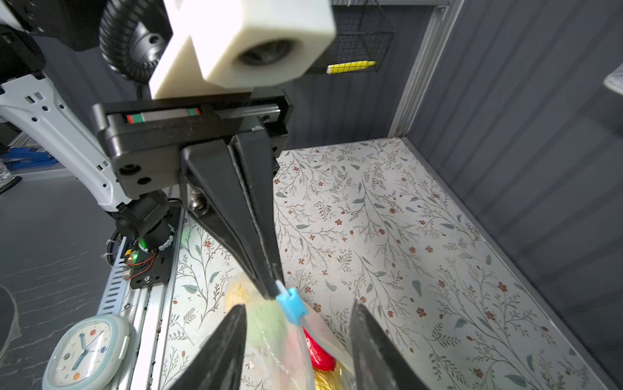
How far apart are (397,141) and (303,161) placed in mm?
349

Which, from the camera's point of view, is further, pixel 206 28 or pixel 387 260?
pixel 387 260

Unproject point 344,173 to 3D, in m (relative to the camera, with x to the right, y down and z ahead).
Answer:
(0.096, -0.061, 0.674)

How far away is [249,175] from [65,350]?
0.48 meters

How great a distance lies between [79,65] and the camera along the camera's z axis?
479 millimetres

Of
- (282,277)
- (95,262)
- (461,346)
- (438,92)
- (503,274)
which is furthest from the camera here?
(438,92)

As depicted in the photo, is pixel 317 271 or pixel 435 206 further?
pixel 435 206

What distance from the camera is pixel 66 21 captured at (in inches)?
4.95

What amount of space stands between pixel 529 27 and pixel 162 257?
0.86 m

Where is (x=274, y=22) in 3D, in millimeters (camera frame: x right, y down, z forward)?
(-9, -39, 52)

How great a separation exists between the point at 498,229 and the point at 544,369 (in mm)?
266

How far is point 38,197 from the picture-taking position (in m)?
0.54

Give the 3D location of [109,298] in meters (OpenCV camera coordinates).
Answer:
(-0.387, 0.186, 0.411)

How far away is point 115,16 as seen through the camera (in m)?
0.08

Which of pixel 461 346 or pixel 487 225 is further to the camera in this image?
pixel 487 225

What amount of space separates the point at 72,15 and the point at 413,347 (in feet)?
1.82

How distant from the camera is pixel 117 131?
88 millimetres

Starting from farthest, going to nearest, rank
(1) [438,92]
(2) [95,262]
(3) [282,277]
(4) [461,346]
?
(1) [438,92], (2) [95,262], (4) [461,346], (3) [282,277]

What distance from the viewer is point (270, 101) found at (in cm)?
14.0

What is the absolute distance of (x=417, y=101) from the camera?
764 mm

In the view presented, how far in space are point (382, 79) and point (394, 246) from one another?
0.48 meters

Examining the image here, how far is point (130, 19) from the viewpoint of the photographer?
0.281 feet

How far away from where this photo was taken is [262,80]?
7.4 centimetres
